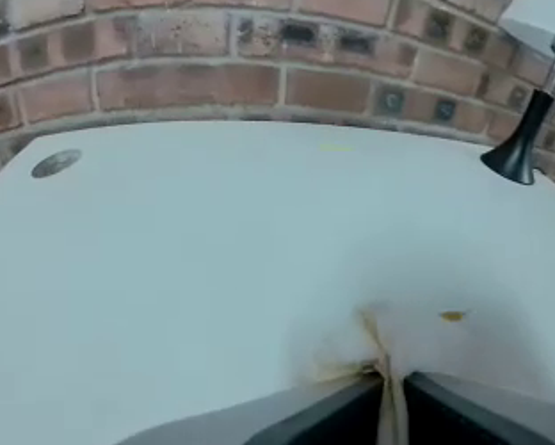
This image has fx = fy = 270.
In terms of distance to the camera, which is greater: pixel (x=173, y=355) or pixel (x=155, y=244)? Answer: Pixel (x=155, y=244).
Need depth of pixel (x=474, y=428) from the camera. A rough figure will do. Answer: ~47 millimetres.
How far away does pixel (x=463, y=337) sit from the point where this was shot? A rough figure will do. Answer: ~122 millimetres.
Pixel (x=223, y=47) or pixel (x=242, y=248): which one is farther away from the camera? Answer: Pixel (x=223, y=47).
